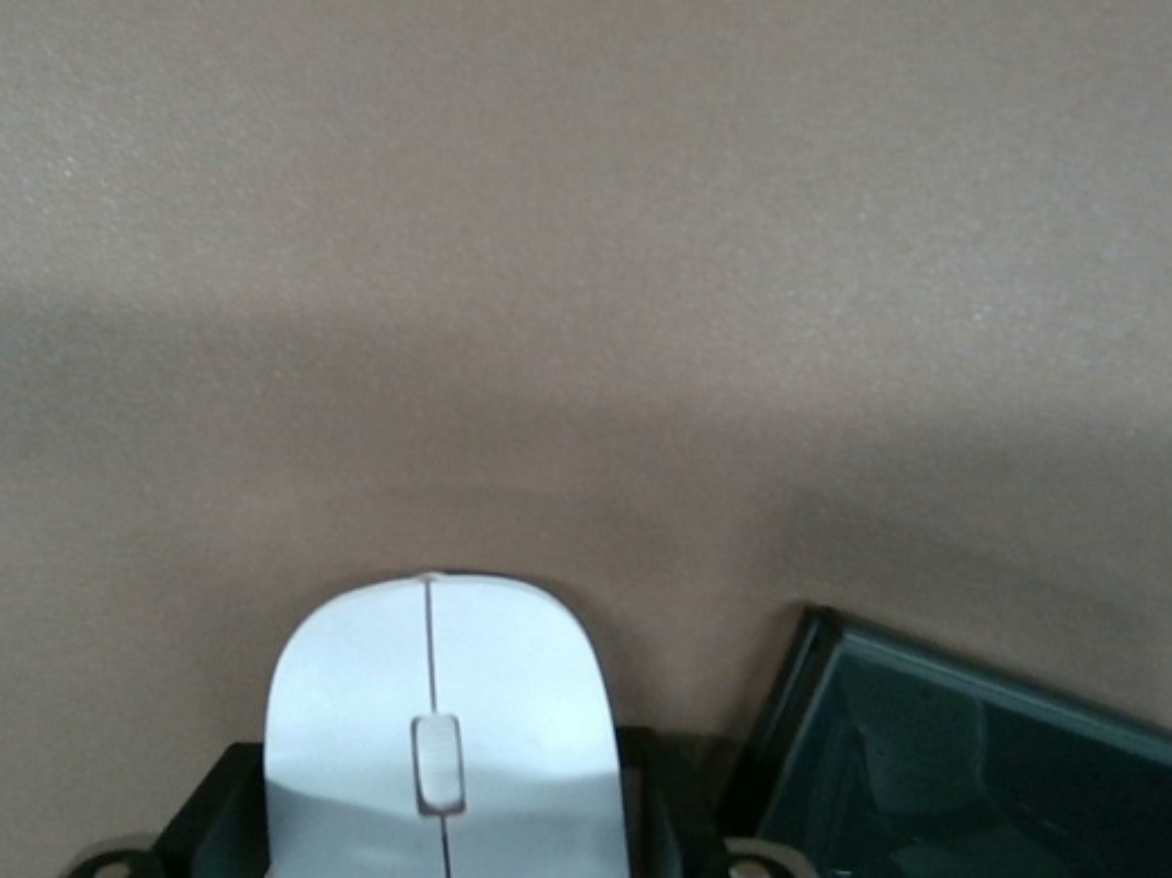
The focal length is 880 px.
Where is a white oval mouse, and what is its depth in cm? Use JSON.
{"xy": [442, 763], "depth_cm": 13.2}
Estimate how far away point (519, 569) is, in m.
0.149
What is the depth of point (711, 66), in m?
0.136
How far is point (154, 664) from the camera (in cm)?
15.1
